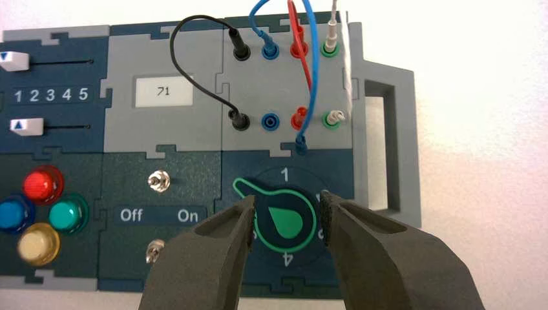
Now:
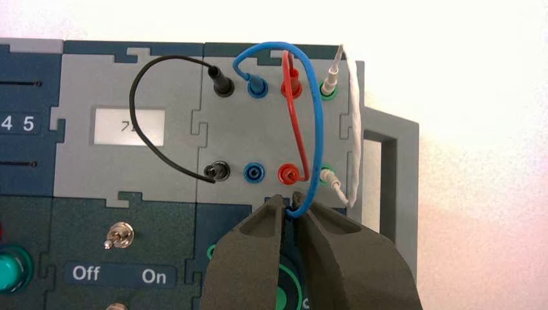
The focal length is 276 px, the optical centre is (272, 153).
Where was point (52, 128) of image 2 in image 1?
[101, 96]
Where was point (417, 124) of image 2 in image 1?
[412, 72]
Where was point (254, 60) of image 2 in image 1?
[267, 29]
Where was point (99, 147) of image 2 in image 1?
[140, 109]
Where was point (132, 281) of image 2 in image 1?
[169, 220]
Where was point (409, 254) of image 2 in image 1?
[412, 186]
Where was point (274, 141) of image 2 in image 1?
[287, 94]
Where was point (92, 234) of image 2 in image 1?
[135, 182]
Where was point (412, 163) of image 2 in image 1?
[410, 106]
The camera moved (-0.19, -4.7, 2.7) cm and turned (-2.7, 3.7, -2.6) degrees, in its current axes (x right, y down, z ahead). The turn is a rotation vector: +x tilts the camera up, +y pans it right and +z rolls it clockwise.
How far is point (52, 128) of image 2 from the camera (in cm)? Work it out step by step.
Same point in image 1: (101, 96)
Lens distortion: small
Corrected for the turn = (101, 96) rotated by (2.7, -3.7, 2.6) degrees = (76, 71)
Shift in y = 71 - 128 = -57 px
Pixels from centre = 71 - 153 = -82 px
Depth = (focal length * move down - pixels from centre * move ahead) / shift = (276 * (-4.7) - (-82) * 2.7) / (-57) = (-1297.2 - (-221.4)) / (-57) = -1075.8 / (-57) = 18.9 cm
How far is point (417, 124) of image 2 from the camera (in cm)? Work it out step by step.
Same point in image 1: (412, 72)
Lens distortion: small
Corrected for the turn = (412, 72) rotated by (2.7, -3.7, 2.6) degrees = (396, 66)
Shift in y = 66 - 124 = -58 px
Pixels from centre = 66 - 153 = -87 px
Depth = (focal length * move down - pixels from centre * move ahead) / shift = (276 * (-4.7) - (-87) * 2.7) / (-58) = (-1297.2 - (-234.9)) / (-58) = -1062.3 / (-58) = 18.3 cm
